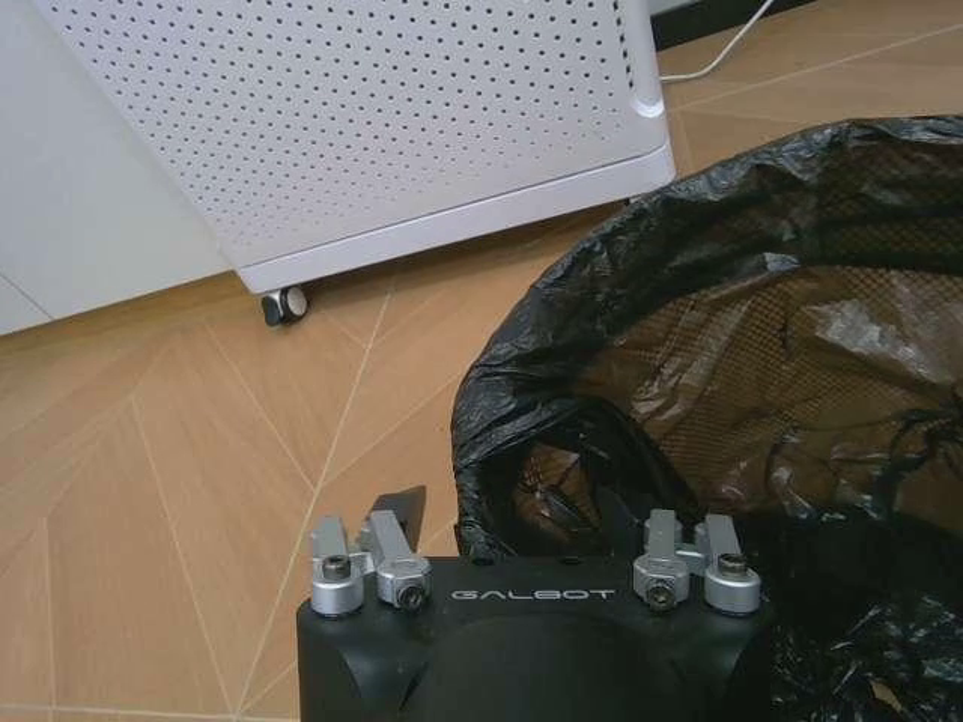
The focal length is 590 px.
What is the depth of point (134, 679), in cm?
51.2
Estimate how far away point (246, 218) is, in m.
0.708
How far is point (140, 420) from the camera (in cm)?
79.9
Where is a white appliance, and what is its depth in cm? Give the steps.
Position in the image: (339, 136)
Edges: (149, 146), (668, 146)
Apparent span = 668 - 149 = 519 px
Physical span ≈ 56.1 cm
Distance = focal length * physical span / apparent span = 590 * 56.1 / 519 = 63.8 cm
